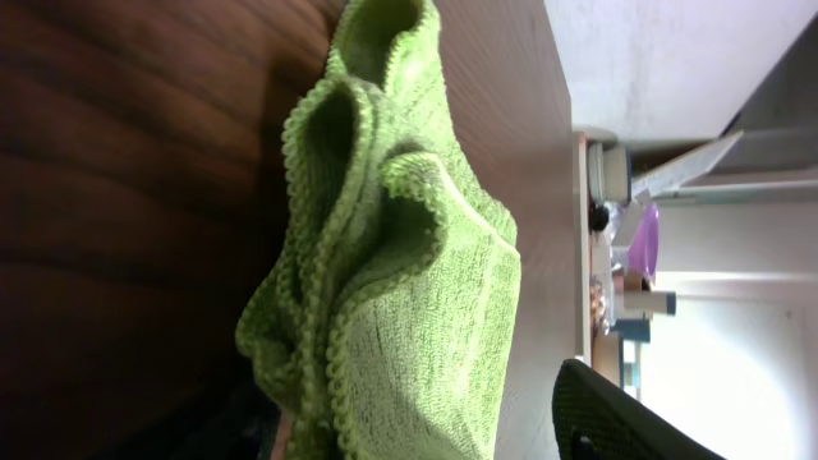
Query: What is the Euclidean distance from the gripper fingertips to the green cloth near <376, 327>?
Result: 14 millimetres
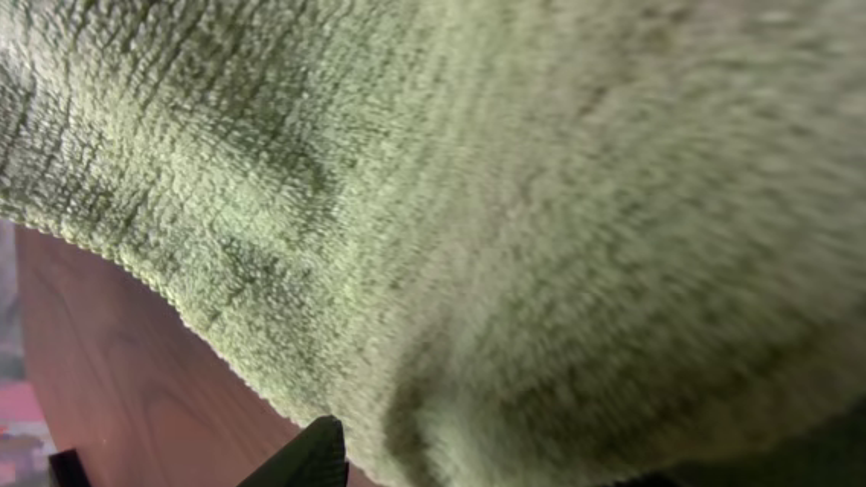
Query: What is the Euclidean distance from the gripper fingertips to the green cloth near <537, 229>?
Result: 46 millimetres
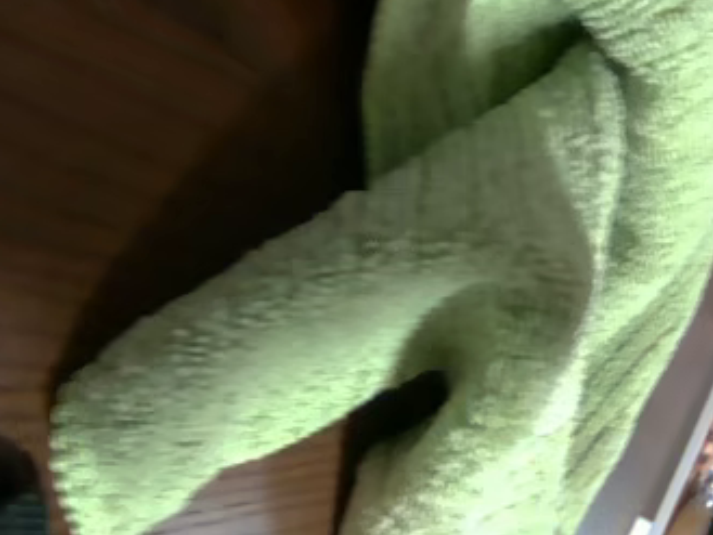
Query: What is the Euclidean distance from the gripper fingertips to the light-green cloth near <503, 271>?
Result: 50 millimetres
